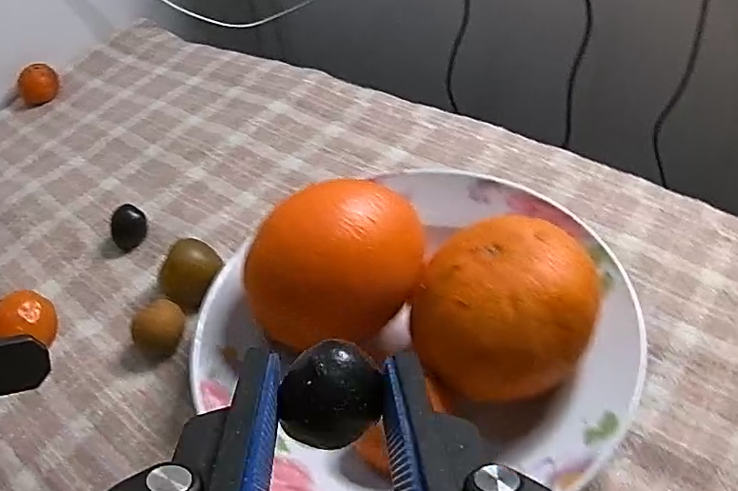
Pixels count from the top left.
1. If the image were cropped to keep only x < width / 2, would the smaller orange located at [21, 312] be cut out?
no
2. Suppose a coordinate system puts the smaller orange located at [21, 312] at a lower x than the brownish round fruit located at [158, 325]. Toward which image side, left or right, does x increase?
right
3. With the camera held level facing north, which way from centre lies the brownish round fruit located at [158, 325], east or west?
west
4. Could the gripper sweep through the whole left half of the photo and hit the part of the white floral plate located at [560, 437]?
no
5. Suppose the picture is rotated 270 degrees clockwise. Is the white floral plate located at [560, 437] then in the bottom or top half?
top
